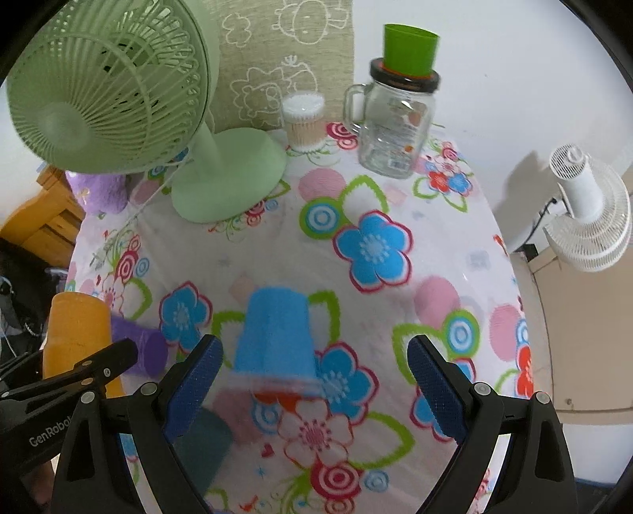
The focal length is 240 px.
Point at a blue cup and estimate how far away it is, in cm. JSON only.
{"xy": [277, 336], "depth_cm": 16.7}
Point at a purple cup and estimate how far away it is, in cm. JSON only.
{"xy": [142, 347], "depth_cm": 18.1}
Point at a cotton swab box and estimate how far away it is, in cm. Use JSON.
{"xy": [305, 119], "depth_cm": 25.9}
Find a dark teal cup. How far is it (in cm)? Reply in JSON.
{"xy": [202, 439], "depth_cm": 15.0}
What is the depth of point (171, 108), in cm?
11.3
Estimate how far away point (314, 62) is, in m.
0.244
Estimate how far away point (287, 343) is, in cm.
16.6
